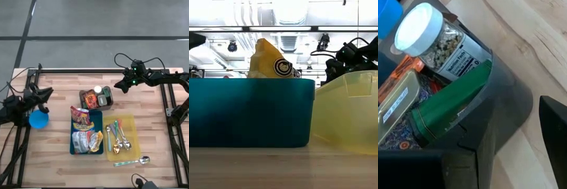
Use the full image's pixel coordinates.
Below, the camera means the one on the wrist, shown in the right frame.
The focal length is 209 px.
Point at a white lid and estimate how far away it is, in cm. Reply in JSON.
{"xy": [429, 39], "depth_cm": 16.1}
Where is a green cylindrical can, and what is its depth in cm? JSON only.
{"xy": [452, 102], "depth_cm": 15.4}
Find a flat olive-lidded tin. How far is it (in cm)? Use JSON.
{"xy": [394, 109], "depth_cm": 18.1}
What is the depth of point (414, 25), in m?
0.167
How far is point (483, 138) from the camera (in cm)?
6.7
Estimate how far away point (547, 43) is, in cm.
22.4
